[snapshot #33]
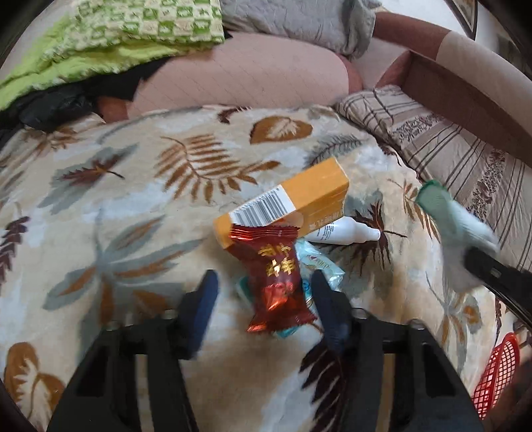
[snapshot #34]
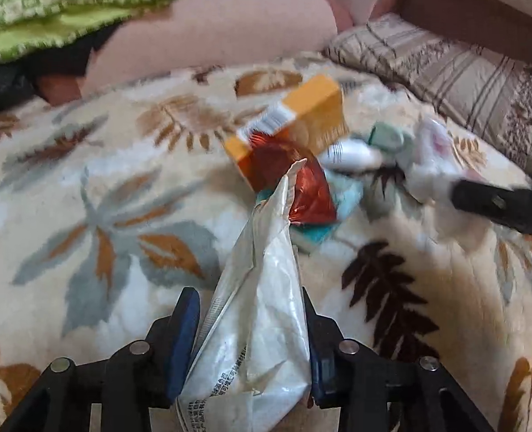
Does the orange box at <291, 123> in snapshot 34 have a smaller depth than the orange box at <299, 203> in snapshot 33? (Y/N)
N
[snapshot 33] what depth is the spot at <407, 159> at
37.8 cm
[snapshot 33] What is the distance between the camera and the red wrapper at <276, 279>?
11.5 cm
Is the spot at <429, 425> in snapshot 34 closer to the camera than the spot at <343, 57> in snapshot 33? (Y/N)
Y
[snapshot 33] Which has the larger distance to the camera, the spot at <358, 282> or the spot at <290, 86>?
the spot at <290, 86>
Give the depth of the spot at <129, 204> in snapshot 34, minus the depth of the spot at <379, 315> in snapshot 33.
4.0 cm
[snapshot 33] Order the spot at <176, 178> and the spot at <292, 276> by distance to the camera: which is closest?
the spot at <292, 276>
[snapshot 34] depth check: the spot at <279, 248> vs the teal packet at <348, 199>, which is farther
the teal packet at <348, 199>
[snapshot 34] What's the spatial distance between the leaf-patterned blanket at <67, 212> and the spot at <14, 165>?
16.3 cm
